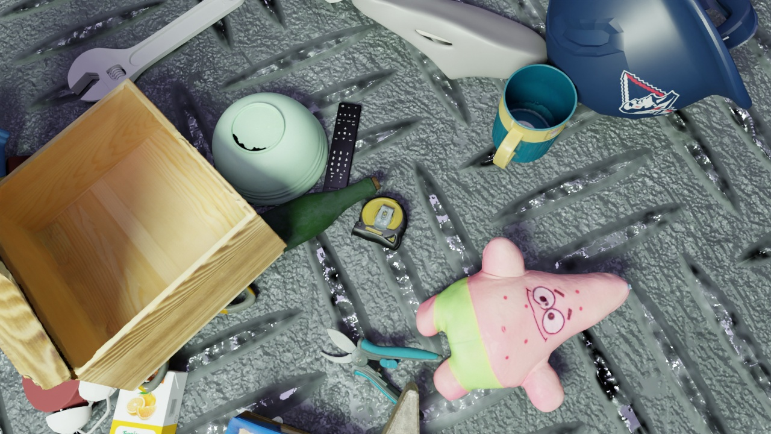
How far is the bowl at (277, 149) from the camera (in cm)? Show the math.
Opposite edges: (212, 149), (328, 149)
Physical span across the view: about 14.6 cm
Span in pixels = 328 - 212 = 116 px
Focal length: about 550 px
Depth = focal length * physical span / span in pixels = 550 * 14.6 / 116 = 69.2 cm
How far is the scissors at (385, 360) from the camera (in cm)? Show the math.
Opposite edges: (327, 332), (441, 358)
Physical span across the view: about 13.3 cm
Span in pixels = sqrt((441 - 327)^2 + (358 - 332)^2) = 117 px
Depth = focal length * physical span / span in pixels = 550 * 13.3 / 117 = 62.5 cm
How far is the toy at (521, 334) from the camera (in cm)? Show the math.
Opposite edges: (436, 389), (626, 283)
Physical span across the view: about 23.9 cm
Span in pixels = sqrt((626 - 436)^2 + (389 - 283)^2) = 218 px
Depth = focal length * physical span / span in pixels = 550 * 23.9 / 218 = 60.3 cm
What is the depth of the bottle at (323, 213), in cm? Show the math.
Opposite edges: (274, 232), (378, 180)
Physical span across the view: about 14.1 cm
Span in pixels = sqrt((378 - 274)^2 + (232 - 180)^2) = 116 px
Depth = focal length * physical span / span in pixels = 550 * 14.1 / 116 = 66.9 cm
